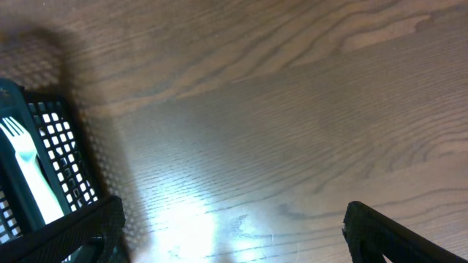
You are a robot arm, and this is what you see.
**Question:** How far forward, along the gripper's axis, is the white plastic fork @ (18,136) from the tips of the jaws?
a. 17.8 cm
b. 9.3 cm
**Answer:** a.

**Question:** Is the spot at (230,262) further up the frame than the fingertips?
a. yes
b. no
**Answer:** b.

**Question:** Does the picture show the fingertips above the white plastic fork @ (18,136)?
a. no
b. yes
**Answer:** a.

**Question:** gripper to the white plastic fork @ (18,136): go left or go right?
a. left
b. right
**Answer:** a.

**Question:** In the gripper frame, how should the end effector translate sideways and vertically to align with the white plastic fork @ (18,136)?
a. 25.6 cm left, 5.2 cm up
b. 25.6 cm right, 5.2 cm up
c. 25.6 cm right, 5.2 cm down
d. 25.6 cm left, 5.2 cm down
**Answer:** d.

